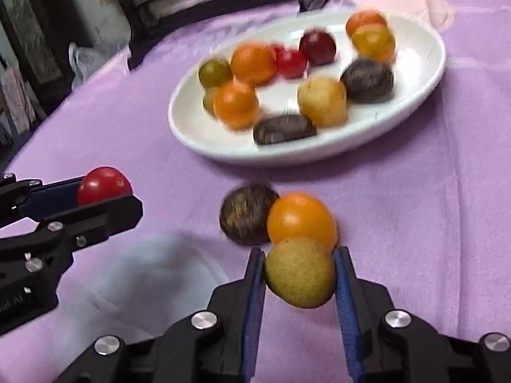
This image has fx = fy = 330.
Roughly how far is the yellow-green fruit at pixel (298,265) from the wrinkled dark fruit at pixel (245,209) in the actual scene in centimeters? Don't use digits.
Nine centimetres

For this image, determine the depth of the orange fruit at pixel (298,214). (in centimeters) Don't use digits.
Seventeen centimetres

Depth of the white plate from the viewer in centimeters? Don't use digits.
Twenty-seven centimetres

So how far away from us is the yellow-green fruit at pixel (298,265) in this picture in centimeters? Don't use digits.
Eleven centimetres

